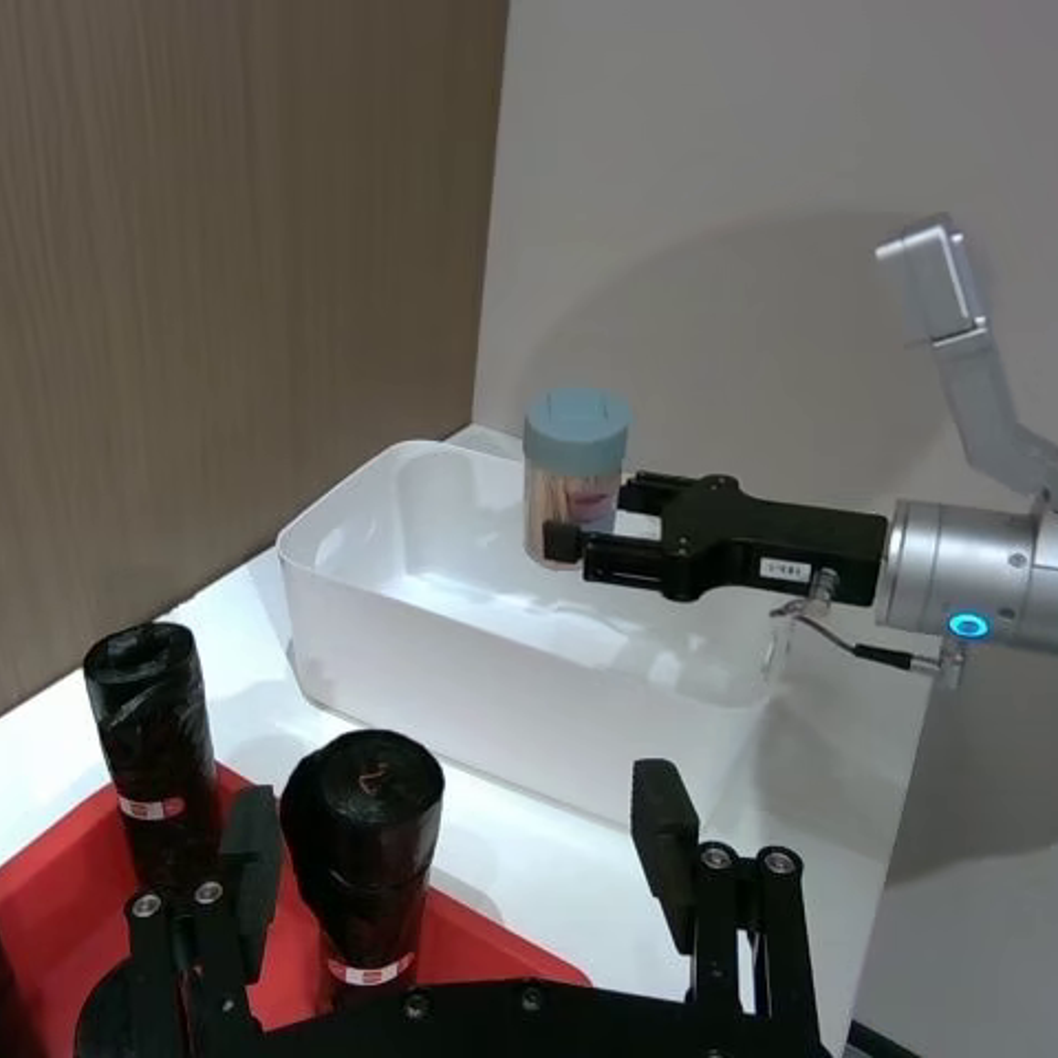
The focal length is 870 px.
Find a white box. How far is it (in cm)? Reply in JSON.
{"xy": [541, 677], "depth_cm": 46.1}
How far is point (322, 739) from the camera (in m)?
0.555
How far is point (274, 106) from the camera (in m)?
0.580
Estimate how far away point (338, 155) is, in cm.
64.6
